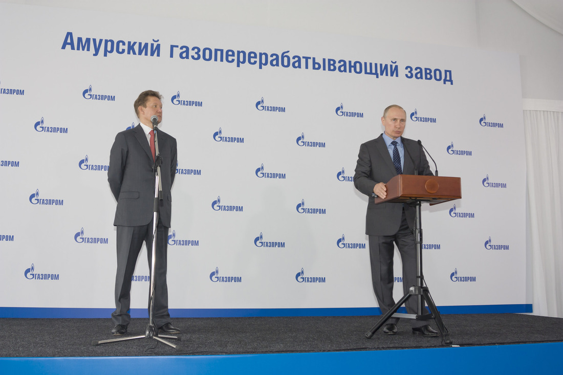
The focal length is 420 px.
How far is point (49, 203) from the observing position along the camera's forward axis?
4230 mm

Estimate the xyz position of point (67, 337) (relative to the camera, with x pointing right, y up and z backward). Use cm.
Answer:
(-148, -104, -289)

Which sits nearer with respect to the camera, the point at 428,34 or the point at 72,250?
the point at 72,250

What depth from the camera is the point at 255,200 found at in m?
4.54

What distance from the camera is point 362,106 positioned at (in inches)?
194

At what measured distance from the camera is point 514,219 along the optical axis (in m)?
5.06

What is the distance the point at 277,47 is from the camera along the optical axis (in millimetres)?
4863

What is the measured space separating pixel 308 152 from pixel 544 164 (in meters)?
3.13

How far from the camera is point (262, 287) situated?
4418 millimetres

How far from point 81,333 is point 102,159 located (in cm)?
193

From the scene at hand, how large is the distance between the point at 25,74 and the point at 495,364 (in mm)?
4933

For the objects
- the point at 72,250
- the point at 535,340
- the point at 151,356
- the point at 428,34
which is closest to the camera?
the point at 151,356

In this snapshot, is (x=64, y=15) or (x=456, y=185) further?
(x=64, y=15)

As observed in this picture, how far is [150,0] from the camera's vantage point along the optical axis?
16.1ft

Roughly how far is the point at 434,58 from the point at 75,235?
4.61 meters

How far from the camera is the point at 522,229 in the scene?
5062mm

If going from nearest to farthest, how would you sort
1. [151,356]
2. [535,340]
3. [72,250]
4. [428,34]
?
1. [151,356]
2. [535,340]
3. [72,250]
4. [428,34]

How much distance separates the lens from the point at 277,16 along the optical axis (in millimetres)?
5125

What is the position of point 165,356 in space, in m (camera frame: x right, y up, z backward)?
(-0.61, -0.89, -2.18)

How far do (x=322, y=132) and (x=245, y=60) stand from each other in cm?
121

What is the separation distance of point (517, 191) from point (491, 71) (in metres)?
1.55

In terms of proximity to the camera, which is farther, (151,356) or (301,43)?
(301,43)

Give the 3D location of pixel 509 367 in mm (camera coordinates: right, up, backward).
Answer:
(1324, -1049, -2422)
